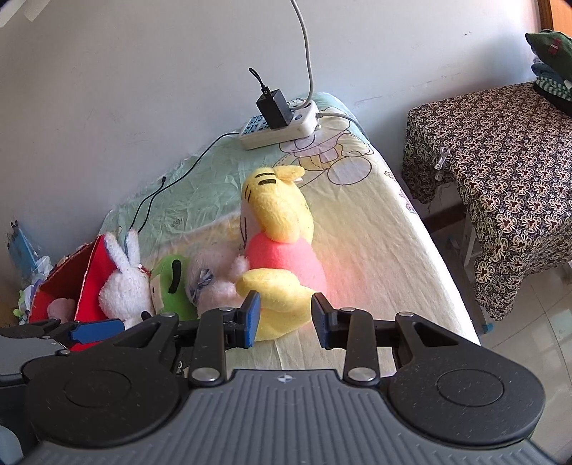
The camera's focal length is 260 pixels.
### Check which of the spot at (x=442, y=219) and the spot at (x=304, y=106) is farther from the camera.
A: the spot at (x=442, y=219)
B: the spot at (x=304, y=106)
A

### From the camera's point of view, which is nearer: the spot at (x=122, y=81) or the spot at (x=220, y=431)?
A: the spot at (x=122, y=81)
B: the spot at (x=220, y=431)
B

### Distance from the spot at (x=246, y=24) to the spot at (x=122, y=81)?
A: 51.1 cm
B: 33.0 cm
B

### Which one is closer up, the spot at (x=246, y=24) or the spot at (x=141, y=307)?
A: the spot at (x=141, y=307)
B: the spot at (x=246, y=24)
A

